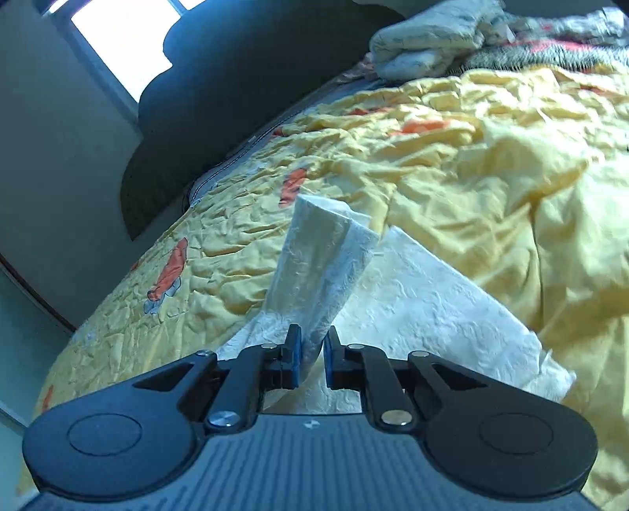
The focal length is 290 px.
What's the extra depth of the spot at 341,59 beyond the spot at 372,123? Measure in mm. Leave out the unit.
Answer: 925
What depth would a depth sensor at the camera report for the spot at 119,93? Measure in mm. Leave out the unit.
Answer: 1052
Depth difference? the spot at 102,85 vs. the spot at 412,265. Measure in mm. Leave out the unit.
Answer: 814
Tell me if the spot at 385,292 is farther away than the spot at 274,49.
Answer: No.
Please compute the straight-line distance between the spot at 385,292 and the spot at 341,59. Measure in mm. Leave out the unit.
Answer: 1642
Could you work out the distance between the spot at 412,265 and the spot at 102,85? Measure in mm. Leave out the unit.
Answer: 1627
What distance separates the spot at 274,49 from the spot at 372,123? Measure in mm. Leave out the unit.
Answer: 1191
